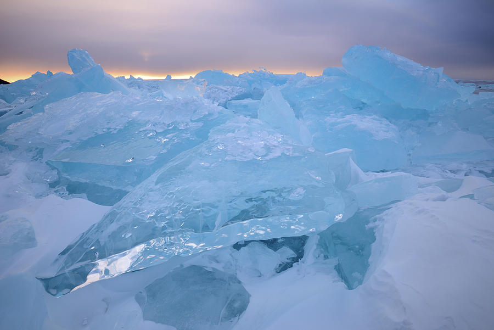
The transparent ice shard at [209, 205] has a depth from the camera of 4 feet.
